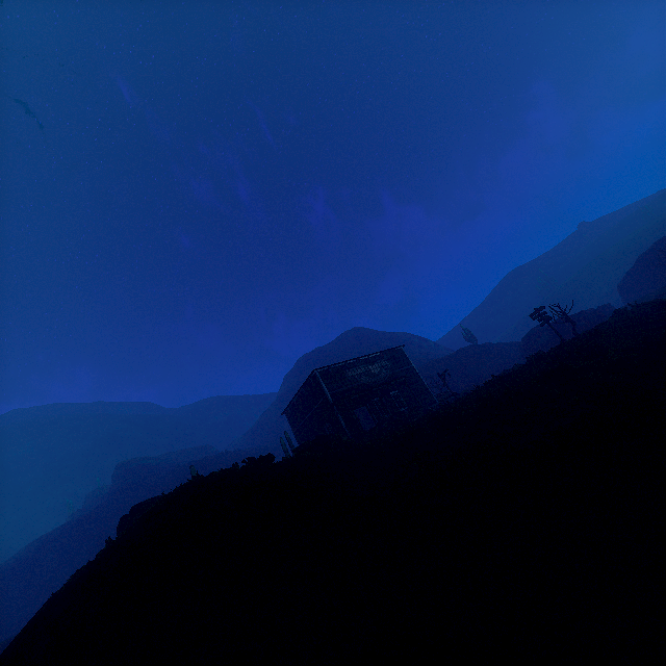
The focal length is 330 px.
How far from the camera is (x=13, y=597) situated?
39.6 metres

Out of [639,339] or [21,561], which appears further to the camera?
[21,561]

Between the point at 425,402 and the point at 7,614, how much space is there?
52.8m

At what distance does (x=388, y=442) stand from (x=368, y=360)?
12.8 m

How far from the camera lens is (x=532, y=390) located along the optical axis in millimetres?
13352

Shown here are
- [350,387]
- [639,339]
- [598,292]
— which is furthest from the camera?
[598,292]

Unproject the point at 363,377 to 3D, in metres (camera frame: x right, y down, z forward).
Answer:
(2.56, 3.69, 27.78)

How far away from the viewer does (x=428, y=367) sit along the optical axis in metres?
48.1

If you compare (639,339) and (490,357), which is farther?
(490,357)

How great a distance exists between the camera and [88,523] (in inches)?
1738

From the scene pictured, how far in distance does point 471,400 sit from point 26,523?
8574 cm

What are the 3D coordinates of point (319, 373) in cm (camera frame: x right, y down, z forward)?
(-102, 315, 2619)

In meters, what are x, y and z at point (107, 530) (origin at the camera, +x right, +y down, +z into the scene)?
(-28.52, 24.96, 42.16)

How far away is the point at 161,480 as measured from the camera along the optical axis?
48.0 metres

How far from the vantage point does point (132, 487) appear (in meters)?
49.7

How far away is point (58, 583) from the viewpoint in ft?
127

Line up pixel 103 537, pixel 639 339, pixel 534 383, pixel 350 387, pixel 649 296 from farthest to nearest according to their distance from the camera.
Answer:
pixel 103 537
pixel 649 296
pixel 350 387
pixel 639 339
pixel 534 383

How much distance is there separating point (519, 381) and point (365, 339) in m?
62.4

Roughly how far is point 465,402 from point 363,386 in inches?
408

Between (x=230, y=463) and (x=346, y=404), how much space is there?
3407 centimetres

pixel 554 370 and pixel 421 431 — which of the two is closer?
pixel 554 370

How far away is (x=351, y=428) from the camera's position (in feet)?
80.0

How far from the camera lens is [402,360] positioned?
30.9 meters
